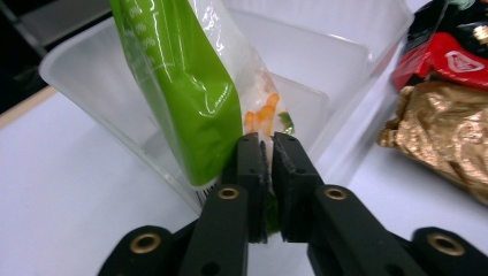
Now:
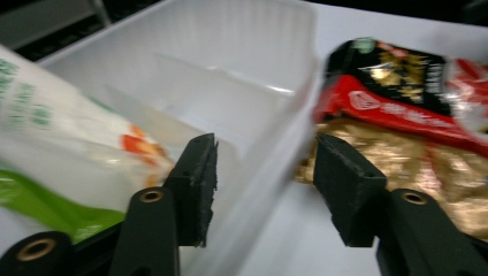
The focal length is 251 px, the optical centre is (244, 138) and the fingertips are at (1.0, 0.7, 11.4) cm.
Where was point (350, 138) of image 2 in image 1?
[445, 103]
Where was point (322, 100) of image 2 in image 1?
[405, 64]
